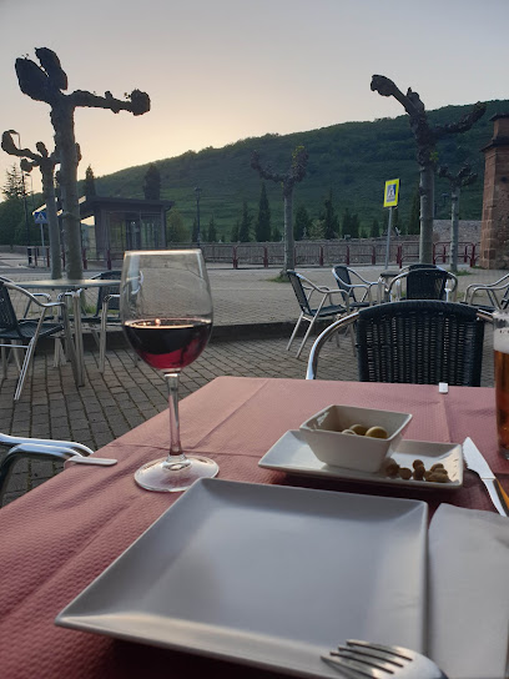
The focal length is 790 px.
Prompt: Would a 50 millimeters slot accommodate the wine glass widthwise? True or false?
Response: False.

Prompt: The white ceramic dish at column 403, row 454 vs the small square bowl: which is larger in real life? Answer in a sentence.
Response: In reality, between the small square bowl and the white ceramic dish at column 403, row 454, the bigger object is the white ceramic dish.

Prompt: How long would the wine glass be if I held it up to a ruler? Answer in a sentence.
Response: The maximum extent of the wine glass is roughly 215 millimeters.

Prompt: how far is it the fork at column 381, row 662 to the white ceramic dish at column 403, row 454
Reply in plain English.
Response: Straight-line distance, the fork at column 381, row 662 to the white ceramic dish at column 403, row 454: 320 millimeters.

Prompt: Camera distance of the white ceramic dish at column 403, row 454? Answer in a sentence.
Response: The picture puts the white ceramic dish at column 403, row 454 at a depth of 765 millimeters.

